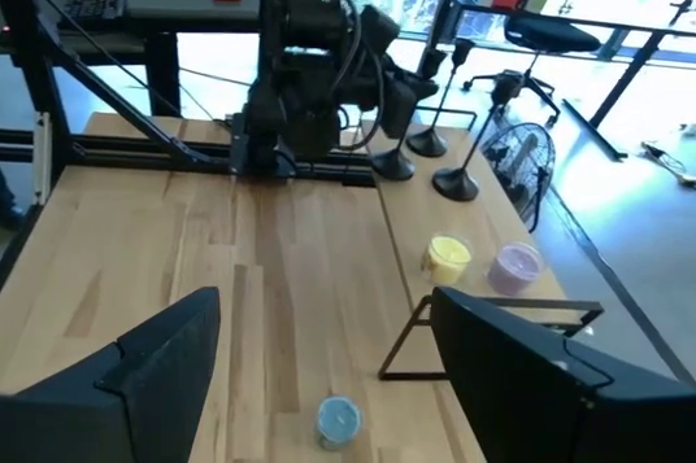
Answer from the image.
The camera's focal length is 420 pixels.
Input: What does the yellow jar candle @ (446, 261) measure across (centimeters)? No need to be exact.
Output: About 4 cm
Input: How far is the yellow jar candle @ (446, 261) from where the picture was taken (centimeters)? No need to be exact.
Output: About 47 cm
